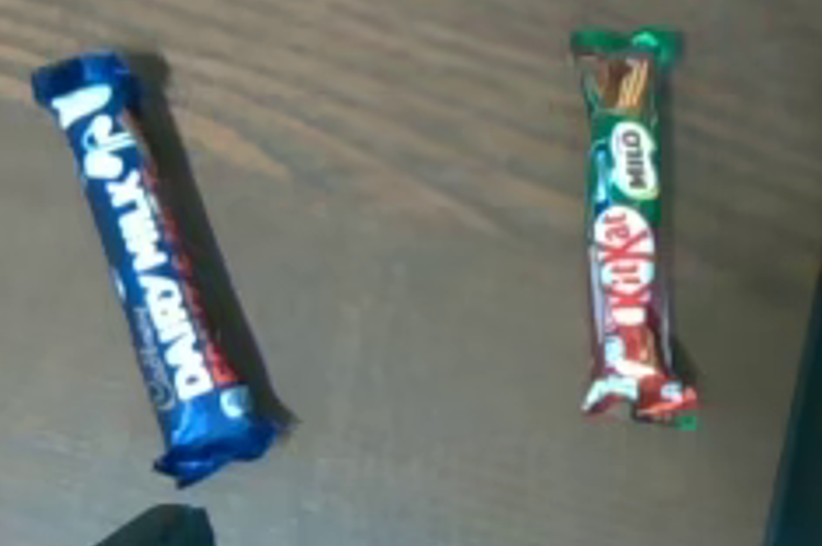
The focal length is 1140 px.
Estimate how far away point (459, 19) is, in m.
0.415
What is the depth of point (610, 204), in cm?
37.1
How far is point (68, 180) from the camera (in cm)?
38.2
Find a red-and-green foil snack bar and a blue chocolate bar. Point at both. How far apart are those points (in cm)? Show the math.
Red-and-green foil snack bar: at (624, 61), depth: about 38.6 cm
Blue chocolate bar: at (218, 432), depth: about 33.8 cm
Difference in the image plane: about 16.8 cm
Depth difference = 38.6 - 33.8 = 4.8 cm
Distance = sqrt(difference in the image plane^2 + depth difference^2) = sqrt(16.8^2 + 4.8^2) = 17.5 cm
